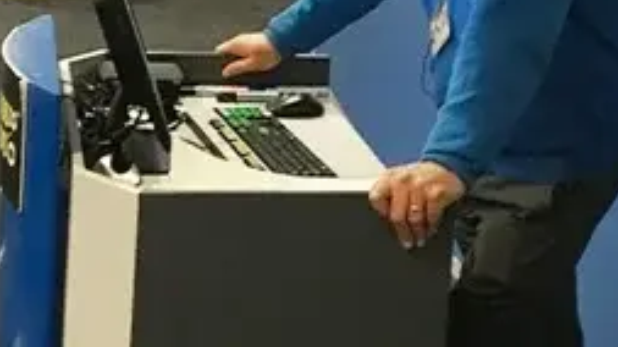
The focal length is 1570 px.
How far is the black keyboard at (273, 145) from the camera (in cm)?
228.7
